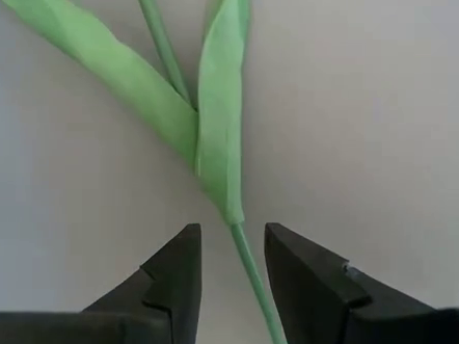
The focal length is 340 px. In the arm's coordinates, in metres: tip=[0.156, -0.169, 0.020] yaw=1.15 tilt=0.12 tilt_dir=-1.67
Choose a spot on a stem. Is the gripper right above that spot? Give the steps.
Stem: at (245, 262)
Where the gripper would land: (232, 225)
Offset right in the picture ≈ 0.005 m
Offset up in the picture ≈ -0.019 m
Picture right, in the arm's axes = (cos(yaw), sin(yaw)) = (cos(1.15), sin(1.15)) = (0.408, 0.913)
Picture up, in the arm's axes = (-sin(yaw), cos(yaw)) = (-0.913, 0.408)
Move = offset right * picture right + offset up * picture up = 0.005 * (0.408, 0.913) + (-0.019) * (-0.913, 0.408) = (0.019, -0.003) m
Target = tip + move = (0.156, -0.169) + (0.019, -0.003) = (0.175, -0.172) m
Length of the move = sqrt(0.019^2 + (-0.003)^2) = 0.019 m
Lined up (within 0.02 m)? 0.019 < 0.02, so yes
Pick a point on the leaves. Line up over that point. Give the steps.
Leaves: at (218, 114)
Where the gripper would land: (232, 225)
Offset right in the picture ≈ -0.005 m
Offset up in the picture ≈ 0.039 m
Picture right, in the arm's axes = (cos(yaw), sin(yaw)) = (cos(1.15), sin(1.15)) = (0.408, 0.913)
Picture up, in the arm's axes = (-sin(yaw), cos(yaw)) = (-0.913, 0.408)
Move = offset right * picture right + offset up * picture up = -0.005 * (0.408, 0.913) + 0.039 * (-0.913, 0.408) = (-0.038, 0.011) m
Target = tip + move = (0.156, -0.169) + (-0.038, 0.011) = (0.118, -0.158) m
Length of the move = sqrt((-0.038)^2 + 0.011^2) = 0.040 m
Lined up before moving (within 0.02 m)? 0.040 >= 0.02, so no
